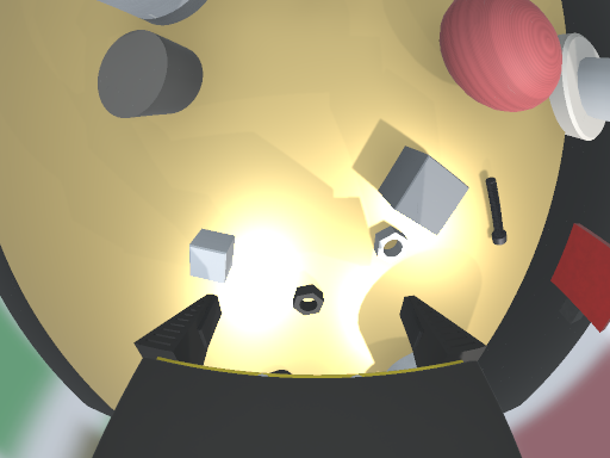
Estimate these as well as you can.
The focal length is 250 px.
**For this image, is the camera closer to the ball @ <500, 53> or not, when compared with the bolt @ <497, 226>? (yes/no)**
yes

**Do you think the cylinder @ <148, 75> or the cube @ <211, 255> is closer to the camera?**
the cylinder

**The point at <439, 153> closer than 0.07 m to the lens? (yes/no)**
no

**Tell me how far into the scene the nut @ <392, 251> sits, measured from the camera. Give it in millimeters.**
159 mm

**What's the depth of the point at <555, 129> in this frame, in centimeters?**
12.0 cm

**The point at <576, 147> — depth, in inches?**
37.4 in

